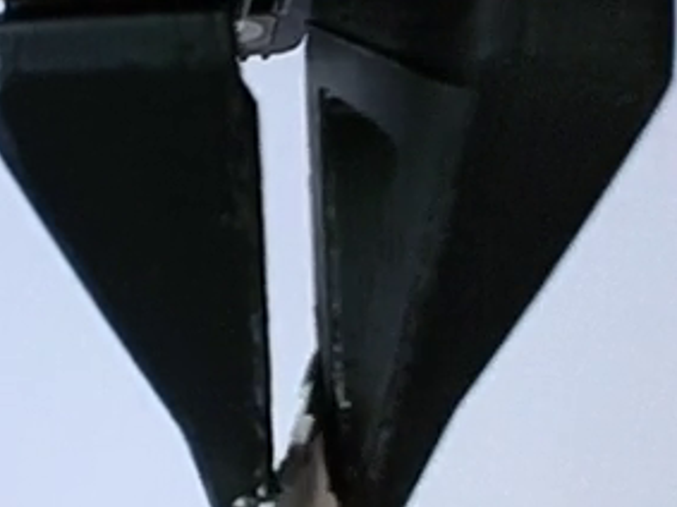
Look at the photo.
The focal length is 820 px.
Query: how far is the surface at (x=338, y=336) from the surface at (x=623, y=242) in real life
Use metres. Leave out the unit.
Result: 0.541
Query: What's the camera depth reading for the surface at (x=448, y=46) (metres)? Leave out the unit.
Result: 0.064
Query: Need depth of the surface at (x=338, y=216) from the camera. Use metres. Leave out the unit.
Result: 0.105
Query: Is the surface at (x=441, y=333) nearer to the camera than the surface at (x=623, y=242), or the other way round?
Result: surface at (x=441, y=333)
